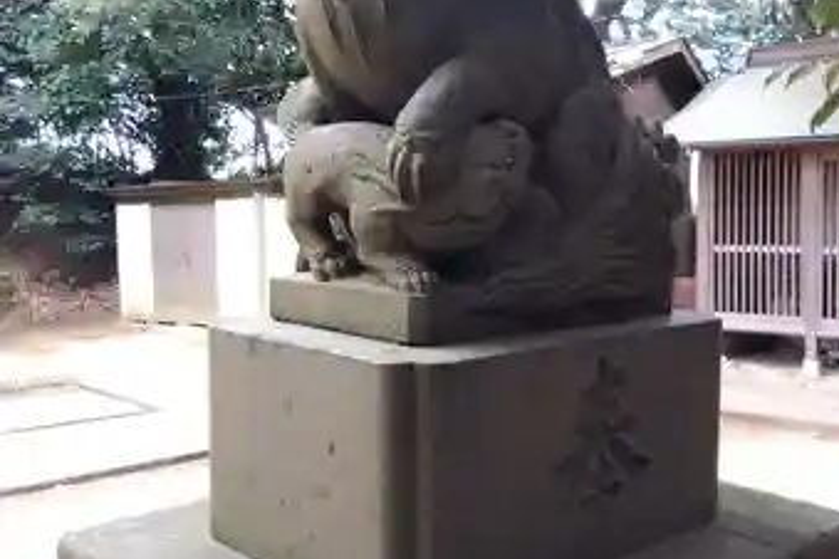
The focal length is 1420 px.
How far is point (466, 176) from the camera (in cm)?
244.9
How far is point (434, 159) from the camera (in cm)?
240.2
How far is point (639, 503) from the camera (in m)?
2.67
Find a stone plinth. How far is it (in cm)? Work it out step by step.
Pixel: (459, 458)
Opposite edges: (211, 483), (716, 439)
Size in pixels = √((716 − 211)² + (483 − 439)²) = 507 px
True size ≈ 88.2 cm
Depth = focal length × true size ÷ size in pixels = 1420 × 88.2 ÷ 507 = 247.0 cm
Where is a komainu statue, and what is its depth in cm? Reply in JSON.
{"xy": [456, 68], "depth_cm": 247.9}
